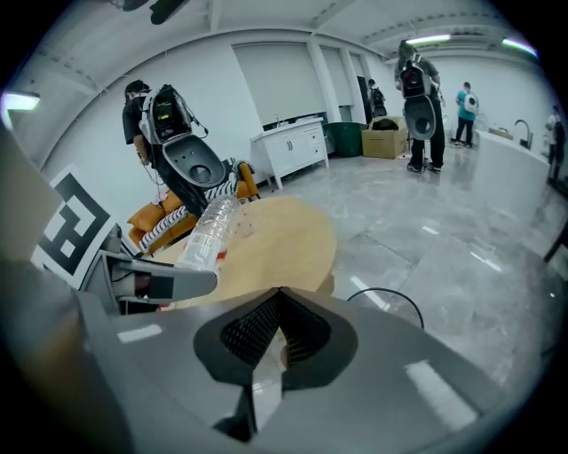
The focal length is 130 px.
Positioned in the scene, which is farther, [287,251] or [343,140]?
[343,140]

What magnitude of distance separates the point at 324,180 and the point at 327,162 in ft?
1.947

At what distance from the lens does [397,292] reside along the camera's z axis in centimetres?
27.6

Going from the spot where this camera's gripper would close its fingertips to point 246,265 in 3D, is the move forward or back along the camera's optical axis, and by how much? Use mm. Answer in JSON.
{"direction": "forward", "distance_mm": 184}

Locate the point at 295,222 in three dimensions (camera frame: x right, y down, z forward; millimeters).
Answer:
(37, -3, 366)

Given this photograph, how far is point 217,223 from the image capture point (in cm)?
19.8

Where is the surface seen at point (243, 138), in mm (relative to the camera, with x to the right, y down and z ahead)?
(-564, -1262, 1783)

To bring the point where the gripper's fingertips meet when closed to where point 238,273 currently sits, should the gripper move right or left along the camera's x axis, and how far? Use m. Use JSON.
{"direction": "left", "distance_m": 0.088}

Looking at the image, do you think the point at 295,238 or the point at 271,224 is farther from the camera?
the point at 271,224

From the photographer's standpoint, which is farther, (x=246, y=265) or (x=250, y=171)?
(x=250, y=171)

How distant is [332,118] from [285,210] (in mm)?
2959

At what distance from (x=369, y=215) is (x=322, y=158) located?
1426mm

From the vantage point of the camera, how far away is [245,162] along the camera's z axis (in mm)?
1407

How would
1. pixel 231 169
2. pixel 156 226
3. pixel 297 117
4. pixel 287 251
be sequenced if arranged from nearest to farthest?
pixel 287 251
pixel 156 226
pixel 231 169
pixel 297 117

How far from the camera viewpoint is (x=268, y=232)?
365 mm

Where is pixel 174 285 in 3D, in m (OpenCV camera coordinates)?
(-0.094, 0.055, 0.094)

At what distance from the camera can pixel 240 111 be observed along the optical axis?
1.587 metres

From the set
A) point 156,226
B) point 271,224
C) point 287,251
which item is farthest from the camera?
point 156,226

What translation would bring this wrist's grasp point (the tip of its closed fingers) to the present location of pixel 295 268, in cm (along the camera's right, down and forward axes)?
(3.3, 3.3, 14.1)

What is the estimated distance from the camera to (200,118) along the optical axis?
1406mm

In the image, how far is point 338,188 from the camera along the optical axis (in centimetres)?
137.5

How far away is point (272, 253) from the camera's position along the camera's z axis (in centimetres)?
29.8

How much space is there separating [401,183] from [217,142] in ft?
7.672

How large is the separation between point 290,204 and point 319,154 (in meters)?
1.839

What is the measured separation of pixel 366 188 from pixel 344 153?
1404 millimetres

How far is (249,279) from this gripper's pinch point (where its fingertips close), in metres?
0.172

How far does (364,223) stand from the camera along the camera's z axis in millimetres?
856
